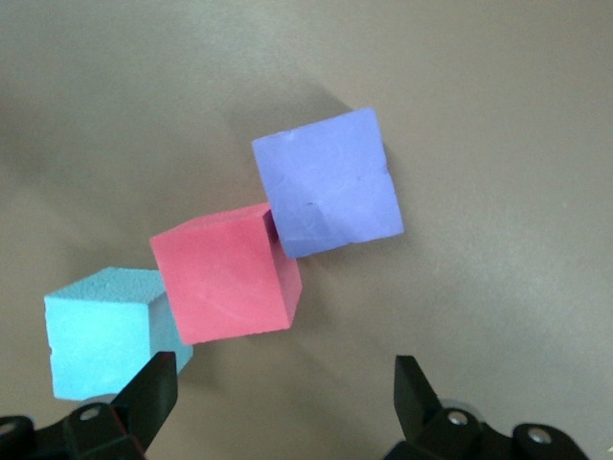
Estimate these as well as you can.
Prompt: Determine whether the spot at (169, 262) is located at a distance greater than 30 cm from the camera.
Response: No

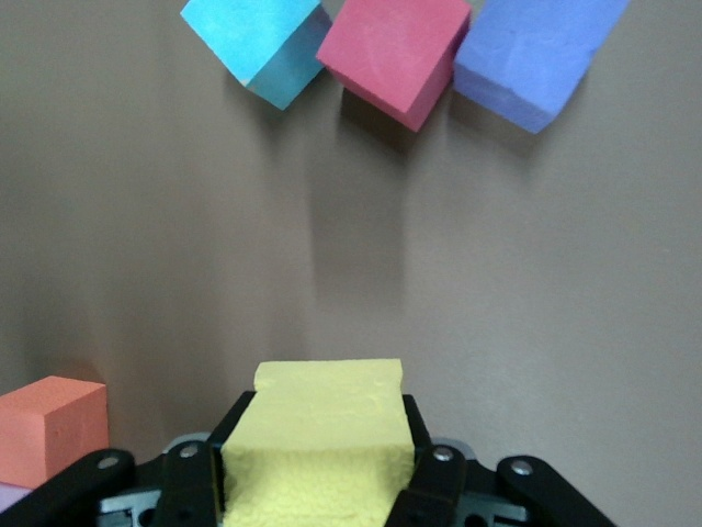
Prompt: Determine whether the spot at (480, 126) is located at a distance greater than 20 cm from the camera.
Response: Yes

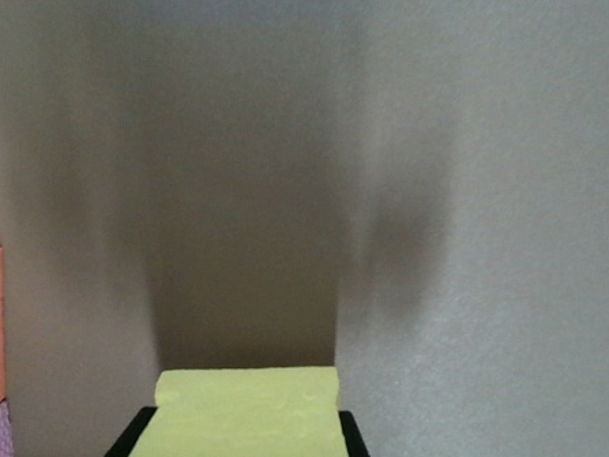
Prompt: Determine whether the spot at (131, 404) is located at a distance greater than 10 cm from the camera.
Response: Yes

